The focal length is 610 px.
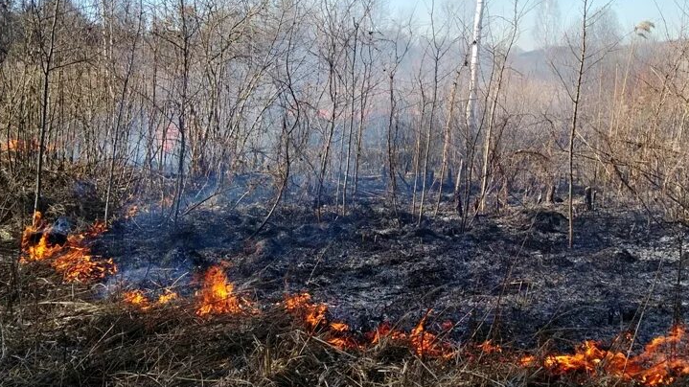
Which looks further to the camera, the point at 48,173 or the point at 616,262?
the point at 48,173

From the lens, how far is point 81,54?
7.23m

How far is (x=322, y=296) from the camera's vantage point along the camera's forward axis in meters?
4.18

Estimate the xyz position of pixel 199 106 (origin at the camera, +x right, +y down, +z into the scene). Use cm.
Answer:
(-161, -98, 708)

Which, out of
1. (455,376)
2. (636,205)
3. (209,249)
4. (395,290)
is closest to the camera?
(455,376)

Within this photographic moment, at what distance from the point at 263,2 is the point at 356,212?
2.70 meters

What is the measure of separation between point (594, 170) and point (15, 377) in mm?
5775

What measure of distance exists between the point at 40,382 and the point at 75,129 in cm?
508

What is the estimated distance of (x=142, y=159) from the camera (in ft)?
22.8

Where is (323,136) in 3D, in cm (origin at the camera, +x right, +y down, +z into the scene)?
(-23, -67, 718)

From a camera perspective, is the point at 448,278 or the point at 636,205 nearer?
the point at 448,278

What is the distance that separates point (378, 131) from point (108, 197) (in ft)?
15.0

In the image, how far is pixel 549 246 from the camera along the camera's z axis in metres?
5.19

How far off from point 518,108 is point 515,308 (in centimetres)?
551

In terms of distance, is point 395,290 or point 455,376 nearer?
point 455,376

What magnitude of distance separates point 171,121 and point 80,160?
5.86 ft

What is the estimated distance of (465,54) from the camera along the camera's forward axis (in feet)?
22.2

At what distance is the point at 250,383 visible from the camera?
9.25 feet

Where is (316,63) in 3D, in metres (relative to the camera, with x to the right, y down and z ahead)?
(-0.30, -1.48, 6.97)

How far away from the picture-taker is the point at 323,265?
16.0 feet

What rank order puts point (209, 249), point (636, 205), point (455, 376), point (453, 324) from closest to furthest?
point (455, 376), point (453, 324), point (209, 249), point (636, 205)

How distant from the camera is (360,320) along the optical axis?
373 centimetres

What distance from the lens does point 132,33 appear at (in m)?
6.70
